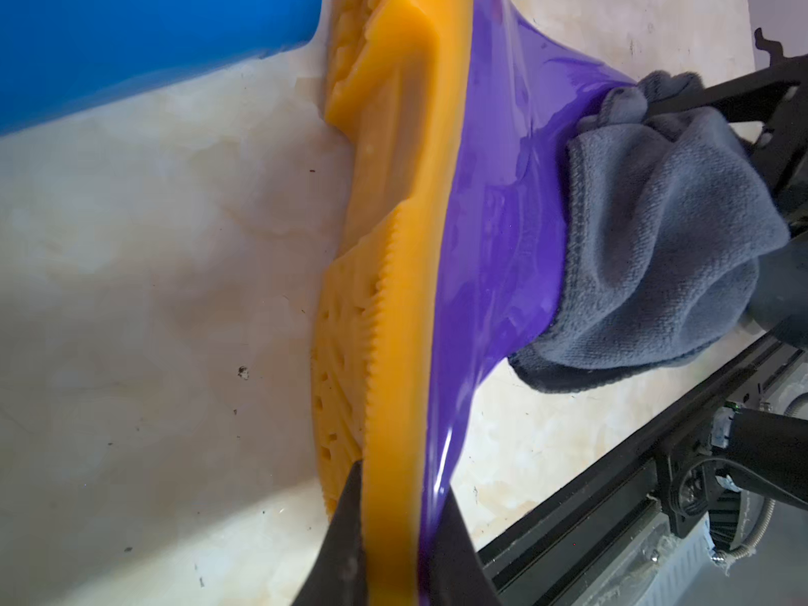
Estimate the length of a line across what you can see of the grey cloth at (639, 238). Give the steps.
Actual size ≈ 8.6 cm
Edge pixels: (569, 219), (757, 271)
Size in the image = sqrt((757 - 569)^2 + (271 - 219)^2) = 195 px
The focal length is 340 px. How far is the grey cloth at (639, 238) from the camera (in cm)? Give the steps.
Distance from the camera = focal length * actual size / size in the image = 340 * 8.6 / 195 = 15.0 cm
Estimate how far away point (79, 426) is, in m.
0.105
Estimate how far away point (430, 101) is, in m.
0.074
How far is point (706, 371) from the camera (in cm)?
31.3
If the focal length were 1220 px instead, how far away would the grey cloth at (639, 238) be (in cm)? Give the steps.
Distance from the camera = focal length * actual size / size in the image = 1220 * 8.6 / 195 = 53.8 cm
